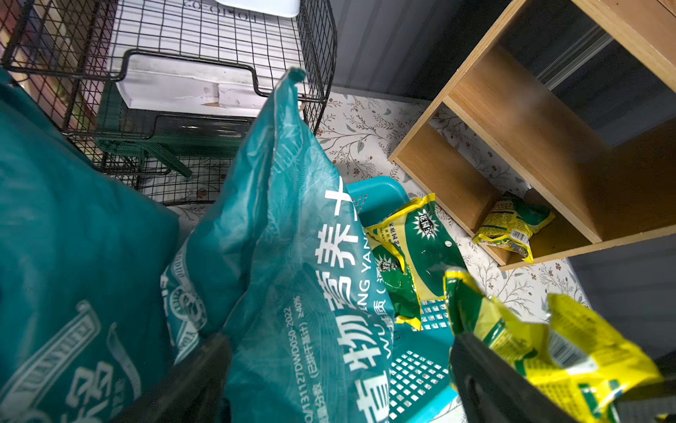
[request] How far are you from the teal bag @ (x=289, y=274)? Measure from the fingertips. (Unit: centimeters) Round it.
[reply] That's about 6 centimeters.
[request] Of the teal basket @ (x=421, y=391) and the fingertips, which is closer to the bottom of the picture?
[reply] The teal basket @ (x=421, y=391) is nearer the bottom of the picture than the fingertips.
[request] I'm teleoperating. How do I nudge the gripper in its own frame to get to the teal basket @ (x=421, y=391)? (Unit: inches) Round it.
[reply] Move 4 inches to the right, 8 inches down and 4 inches forward.
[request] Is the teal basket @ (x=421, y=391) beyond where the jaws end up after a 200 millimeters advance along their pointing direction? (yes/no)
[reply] no
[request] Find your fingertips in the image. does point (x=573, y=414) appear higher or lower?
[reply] In the image, point (x=573, y=414) appears lower than the fingertips.
